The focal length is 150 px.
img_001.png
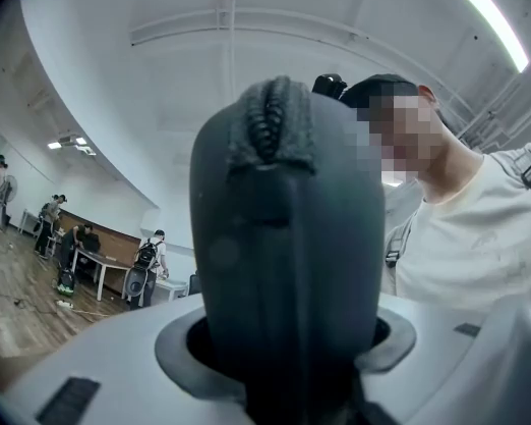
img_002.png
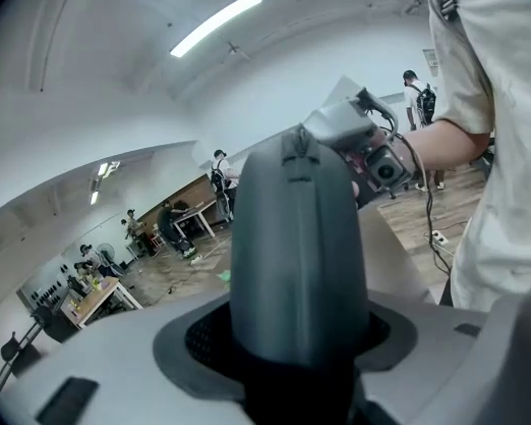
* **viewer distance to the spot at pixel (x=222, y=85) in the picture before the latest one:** 1.8 metres
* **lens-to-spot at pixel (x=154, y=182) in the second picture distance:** 4.4 metres
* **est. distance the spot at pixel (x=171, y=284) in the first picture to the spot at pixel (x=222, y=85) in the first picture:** 3.2 metres
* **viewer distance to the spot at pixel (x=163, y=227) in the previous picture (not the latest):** 3.0 metres
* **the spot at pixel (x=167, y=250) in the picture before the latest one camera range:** 3.0 metres
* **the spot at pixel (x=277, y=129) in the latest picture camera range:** 2.7 metres
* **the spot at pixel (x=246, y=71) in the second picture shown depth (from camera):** 2.3 metres
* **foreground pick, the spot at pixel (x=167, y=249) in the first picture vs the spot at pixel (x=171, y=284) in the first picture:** the spot at pixel (x=171, y=284) in the first picture
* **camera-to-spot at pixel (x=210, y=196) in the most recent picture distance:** 4.1 metres
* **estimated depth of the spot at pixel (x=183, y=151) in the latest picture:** 3.6 metres
